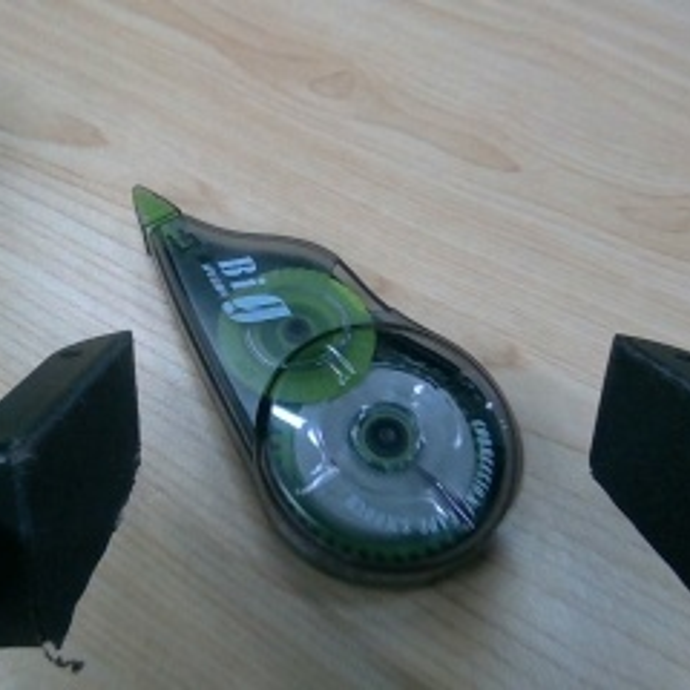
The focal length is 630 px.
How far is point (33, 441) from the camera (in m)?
0.065
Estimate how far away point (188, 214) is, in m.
0.153
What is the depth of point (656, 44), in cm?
21.1
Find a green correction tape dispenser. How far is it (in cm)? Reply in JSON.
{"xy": [366, 409], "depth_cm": 11.4}
